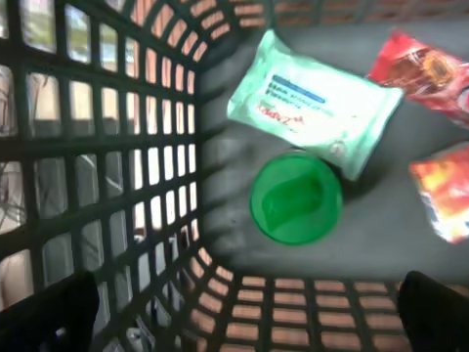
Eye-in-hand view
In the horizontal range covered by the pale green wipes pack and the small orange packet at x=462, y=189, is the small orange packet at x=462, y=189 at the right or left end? Right.
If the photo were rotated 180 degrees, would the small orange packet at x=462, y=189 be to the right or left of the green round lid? Left.
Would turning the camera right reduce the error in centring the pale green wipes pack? Yes.
